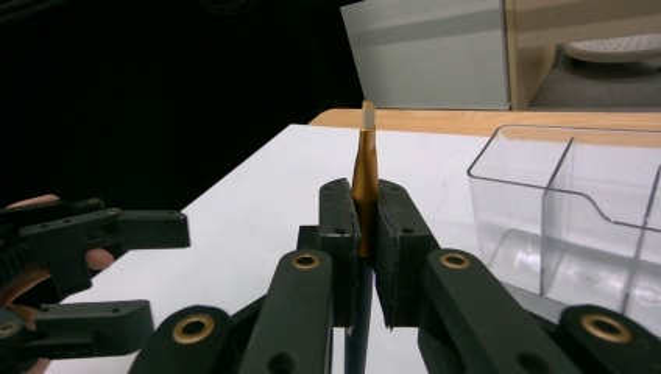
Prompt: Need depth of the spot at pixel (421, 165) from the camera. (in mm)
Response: roughly 401 mm

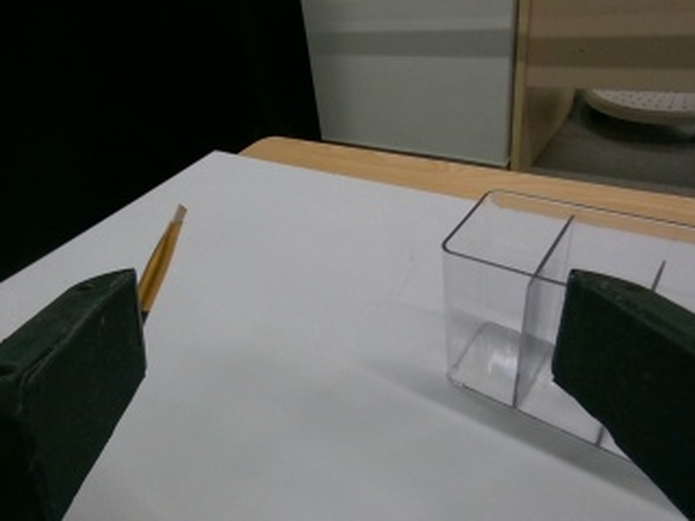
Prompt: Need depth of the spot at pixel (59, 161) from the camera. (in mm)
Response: roughly 1001 mm

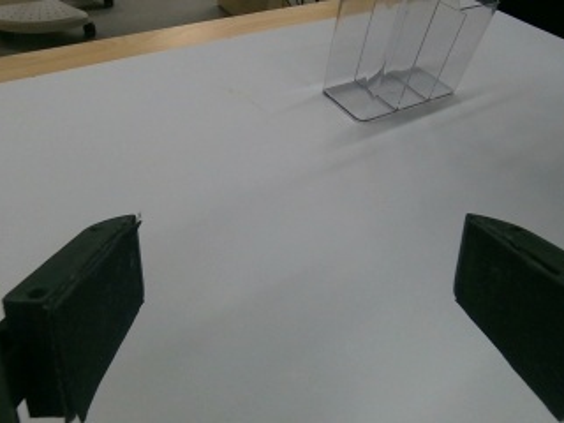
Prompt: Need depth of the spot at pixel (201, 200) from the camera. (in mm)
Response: roughly 255 mm

